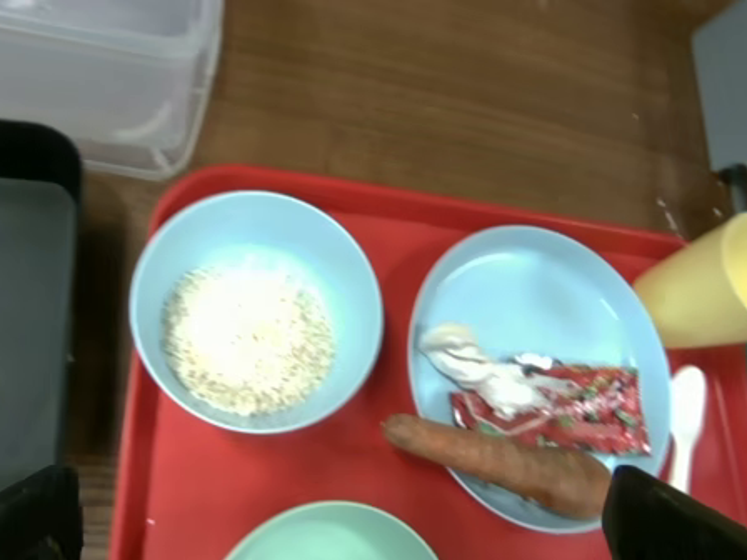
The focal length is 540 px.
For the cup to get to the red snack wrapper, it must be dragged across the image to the left.
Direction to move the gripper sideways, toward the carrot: right.
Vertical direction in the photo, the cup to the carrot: down.
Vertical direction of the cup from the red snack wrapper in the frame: up
